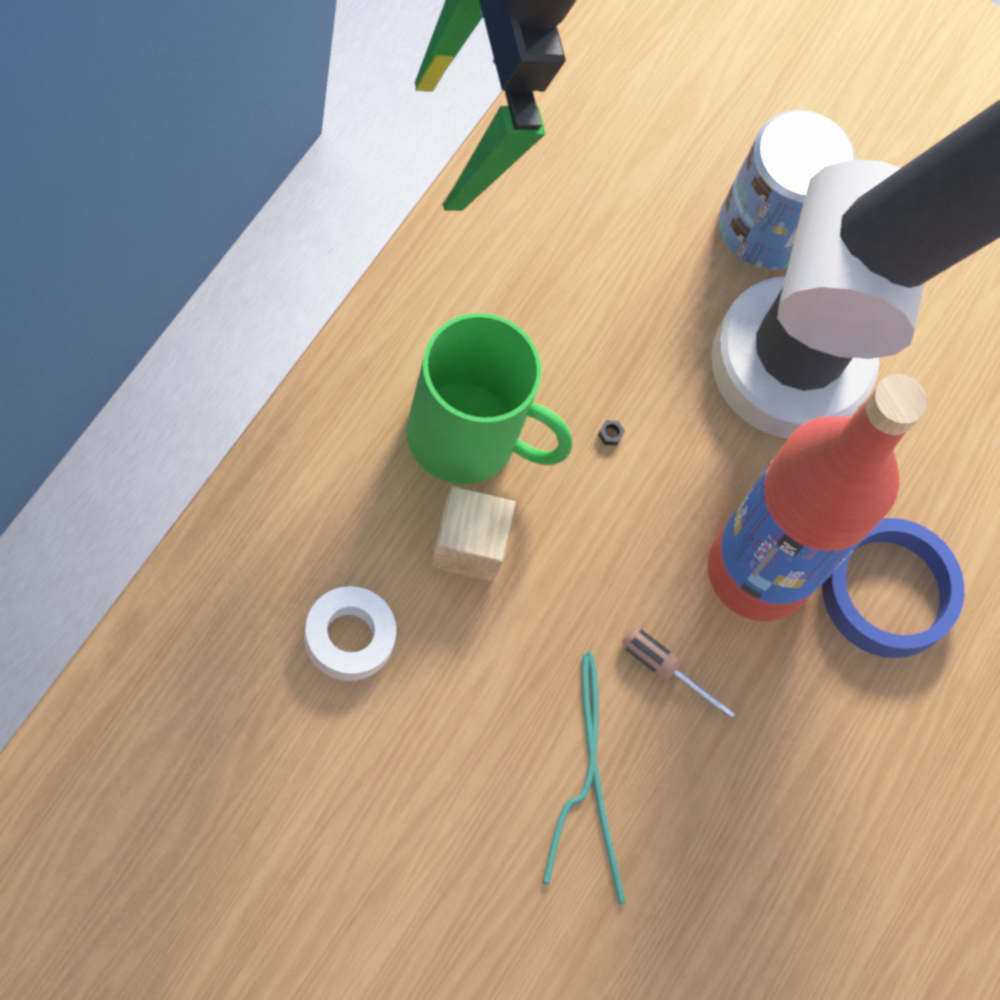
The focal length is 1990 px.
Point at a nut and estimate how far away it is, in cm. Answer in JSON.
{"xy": [614, 426], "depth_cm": 141.3}
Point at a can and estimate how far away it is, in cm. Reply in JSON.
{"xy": [778, 185], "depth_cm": 138.1}
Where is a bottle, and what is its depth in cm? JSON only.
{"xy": [814, 504], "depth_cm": 120.1}
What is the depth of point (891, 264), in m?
1.23
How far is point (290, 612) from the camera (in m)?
1.34
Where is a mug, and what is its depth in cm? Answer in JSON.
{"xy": [482, 385], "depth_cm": 140.5}
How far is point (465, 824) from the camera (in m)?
1.30
